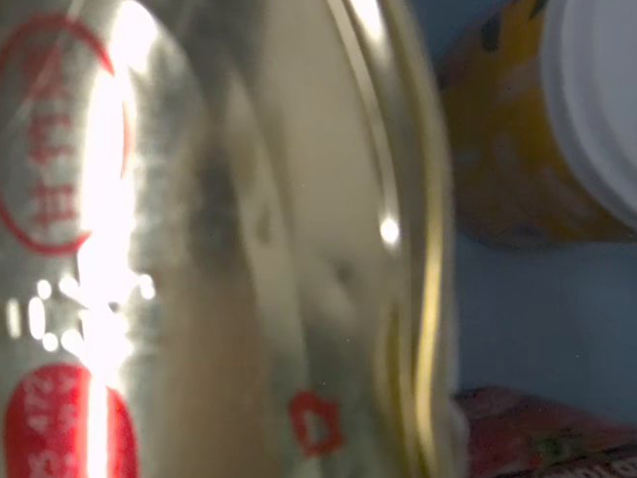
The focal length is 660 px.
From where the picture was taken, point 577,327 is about 8.7 inches away.
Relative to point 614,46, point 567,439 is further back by 1.0 inches.
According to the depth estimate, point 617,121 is 5.4 inches from the camera.
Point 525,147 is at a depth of 6.0 inches.
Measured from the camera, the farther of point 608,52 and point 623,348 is point 623,348.
